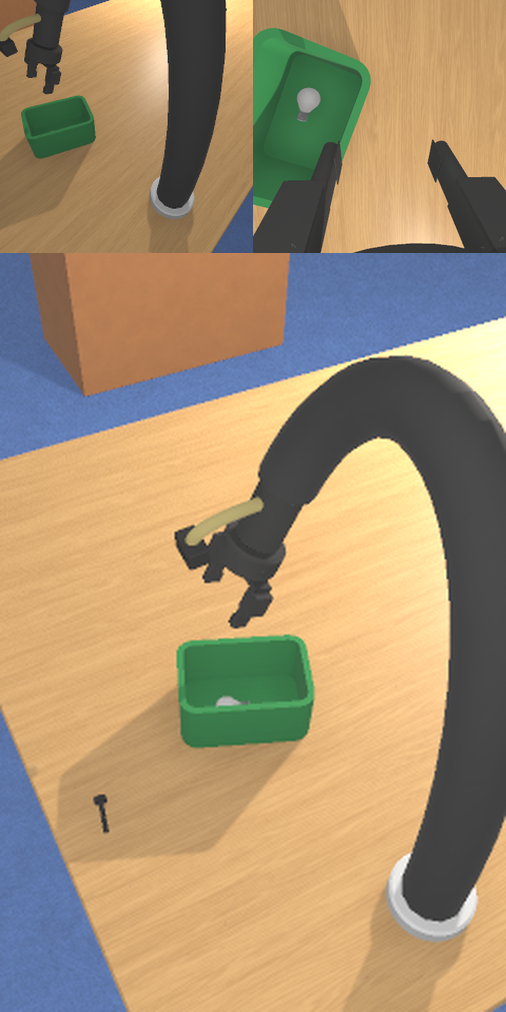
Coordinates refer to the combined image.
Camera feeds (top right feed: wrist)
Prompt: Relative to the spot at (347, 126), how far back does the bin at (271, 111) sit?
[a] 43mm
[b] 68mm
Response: [a] 43mm

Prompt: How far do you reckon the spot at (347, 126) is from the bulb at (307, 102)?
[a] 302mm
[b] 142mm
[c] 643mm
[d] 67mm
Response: [d] 67mm

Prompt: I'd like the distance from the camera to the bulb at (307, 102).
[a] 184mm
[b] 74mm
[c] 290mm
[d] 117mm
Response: [a] 184mm

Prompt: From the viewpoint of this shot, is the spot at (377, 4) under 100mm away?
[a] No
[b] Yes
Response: [a] No

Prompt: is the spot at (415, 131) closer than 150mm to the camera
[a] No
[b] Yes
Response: [a] No

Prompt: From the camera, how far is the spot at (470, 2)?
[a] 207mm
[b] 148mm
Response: [a] 207mm

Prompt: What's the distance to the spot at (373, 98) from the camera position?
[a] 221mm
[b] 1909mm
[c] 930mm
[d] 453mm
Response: [a] 221mm

